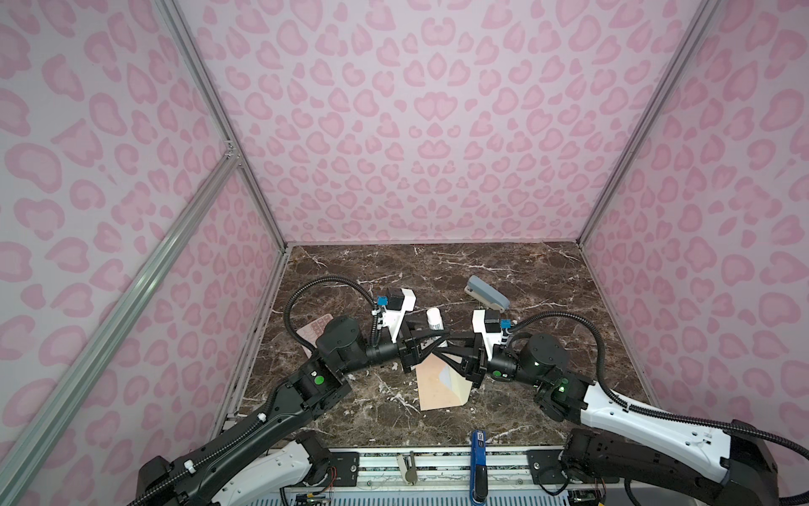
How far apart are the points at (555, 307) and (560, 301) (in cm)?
2.8
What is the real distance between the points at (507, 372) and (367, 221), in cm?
80.0
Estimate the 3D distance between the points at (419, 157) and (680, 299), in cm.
83.0
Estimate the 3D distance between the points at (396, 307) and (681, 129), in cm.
87.8
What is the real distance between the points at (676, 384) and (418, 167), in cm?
95.9
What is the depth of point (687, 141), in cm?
79.7
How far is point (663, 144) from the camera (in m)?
0.868
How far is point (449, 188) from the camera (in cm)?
109.1
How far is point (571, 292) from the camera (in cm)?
108.1
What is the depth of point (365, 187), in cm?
108.3
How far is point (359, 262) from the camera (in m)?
1.173
